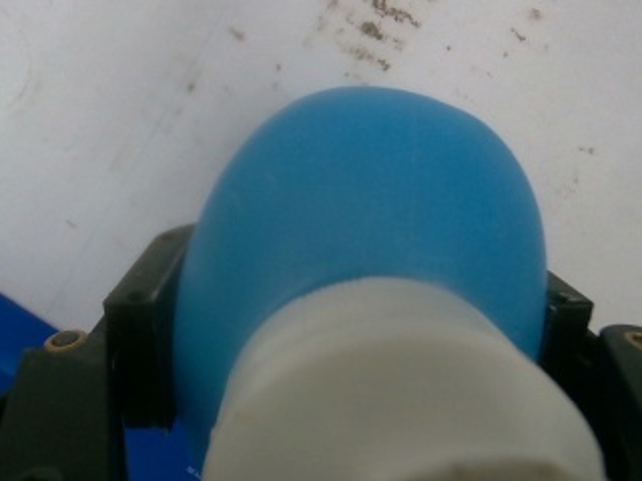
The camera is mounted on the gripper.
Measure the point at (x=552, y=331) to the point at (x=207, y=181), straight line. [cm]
The distance is about 16.3 centimetres.
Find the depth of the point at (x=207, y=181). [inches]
It's 8.3 inches away.
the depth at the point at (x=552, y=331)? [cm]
About 9.8 centimetres from the camera.
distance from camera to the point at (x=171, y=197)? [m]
Approximately 0.213 metres.
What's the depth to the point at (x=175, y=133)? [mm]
It's 205 millimetres away.
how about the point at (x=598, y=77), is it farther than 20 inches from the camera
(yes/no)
No.
